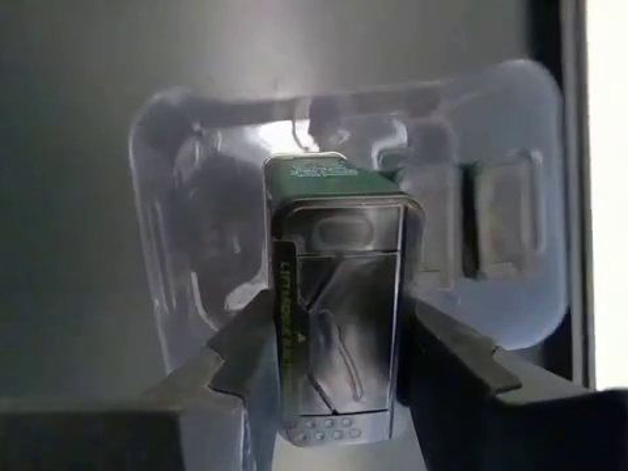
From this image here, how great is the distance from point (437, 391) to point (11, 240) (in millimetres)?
248

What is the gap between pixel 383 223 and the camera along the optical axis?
0.082 meters

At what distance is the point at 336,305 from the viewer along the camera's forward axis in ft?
0.279

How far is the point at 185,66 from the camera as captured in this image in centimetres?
24.4

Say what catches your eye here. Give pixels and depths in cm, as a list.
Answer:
- dark green box (340,308): 8.5 cm

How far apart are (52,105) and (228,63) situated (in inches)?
3.98

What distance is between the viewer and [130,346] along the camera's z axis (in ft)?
0.815

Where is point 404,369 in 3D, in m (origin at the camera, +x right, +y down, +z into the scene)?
(0.019, 0.029, 0.092)

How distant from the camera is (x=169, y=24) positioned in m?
0.240

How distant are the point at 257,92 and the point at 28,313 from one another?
18.5cm

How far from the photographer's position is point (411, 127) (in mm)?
234

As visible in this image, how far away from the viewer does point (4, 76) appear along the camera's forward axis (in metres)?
0.224

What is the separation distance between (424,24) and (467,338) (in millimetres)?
251

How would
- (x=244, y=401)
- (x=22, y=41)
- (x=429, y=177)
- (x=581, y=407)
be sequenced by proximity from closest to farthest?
(x=581, y=407)
(x=244, y=401)
(x=429, y=177)
(x=22, y=41)

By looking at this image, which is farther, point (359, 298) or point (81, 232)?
point (81, 232)

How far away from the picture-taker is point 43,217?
23.3 cm

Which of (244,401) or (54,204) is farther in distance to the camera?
(54,204)

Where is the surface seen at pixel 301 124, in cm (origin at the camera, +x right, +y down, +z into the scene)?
(-0.8, -6.7, 25.9)
